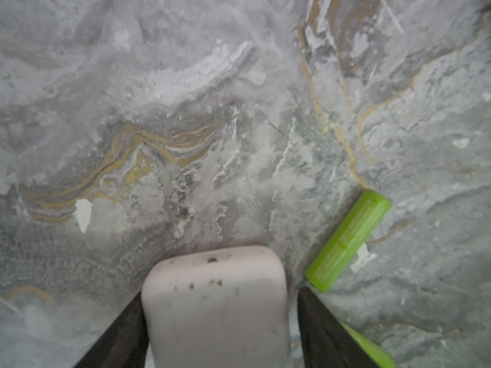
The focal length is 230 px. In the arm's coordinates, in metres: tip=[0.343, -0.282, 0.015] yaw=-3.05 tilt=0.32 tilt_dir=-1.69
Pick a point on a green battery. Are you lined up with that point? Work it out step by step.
Green battery: pixel (366, 214)
Spot straight below the gripper: (221, 303)
Error right in the picture ≈ 0.056 m
Error up in the picture ≈ 0.036 m
Picture right, in the arm's axes = (cos(yaw), sin(yaw)) = (cos(-3.05), sin(-3.05)) = (-0.996, -0.091)
Picture up, in the arm's axes = (-sin(yaw), cos(yaw)) = (0.091, -0.996)
Move = error right × picture right + error up × picture up = 0.056 × (-0.996, -0.091) + 0.036 × (0.091, -0.996) = (-0.052, -0.041) m
New position = tip + move = (0.343, -0.282) + (-0.052, -0.041) = (0.291, -0.323) m
Length of the move = √((-0.052)² + (-0.041)²) = 0.066 m
Lined up (within 0.02 m)? 0.066 ≥ 0.02, so no
